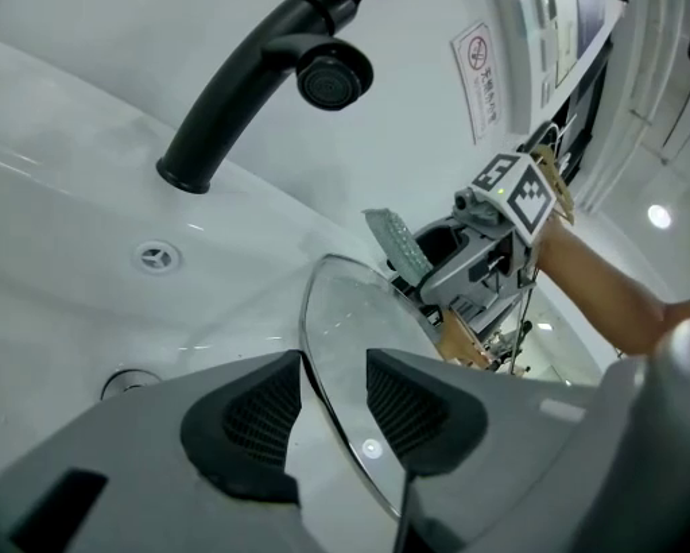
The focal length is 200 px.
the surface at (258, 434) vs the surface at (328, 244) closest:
The surface at (258, 434)
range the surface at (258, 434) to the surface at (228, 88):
19 centimeters
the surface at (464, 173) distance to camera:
44 centimeters
